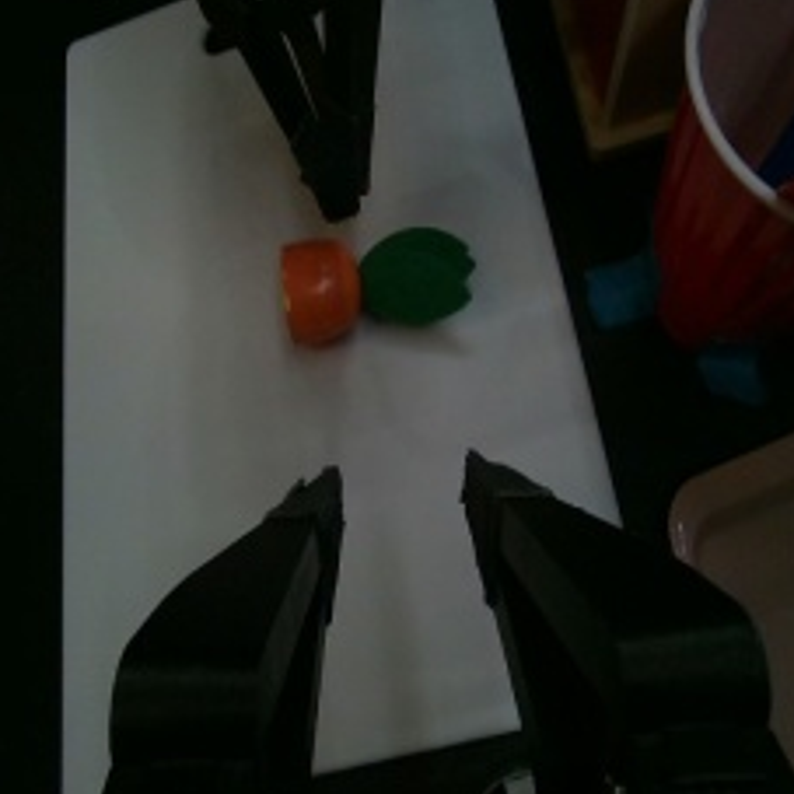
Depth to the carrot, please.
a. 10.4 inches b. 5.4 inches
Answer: a
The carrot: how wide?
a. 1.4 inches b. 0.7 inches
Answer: a
